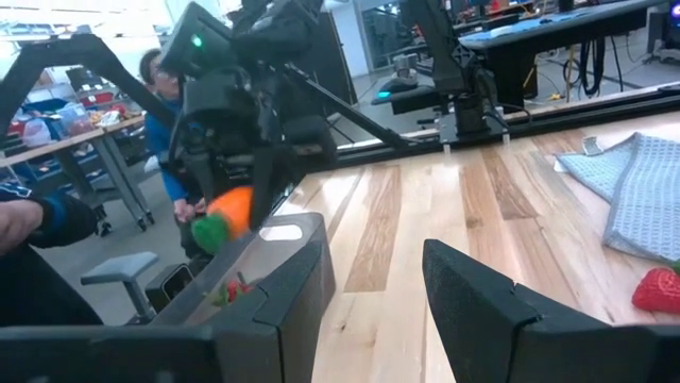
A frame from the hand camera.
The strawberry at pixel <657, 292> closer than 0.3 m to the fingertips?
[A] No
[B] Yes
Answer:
B
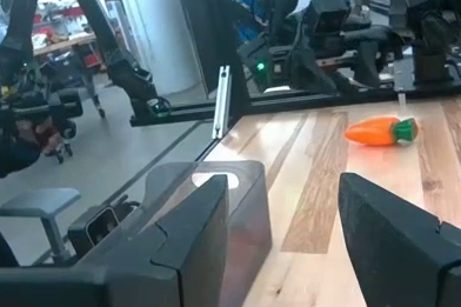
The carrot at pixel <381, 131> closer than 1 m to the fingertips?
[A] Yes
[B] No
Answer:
A
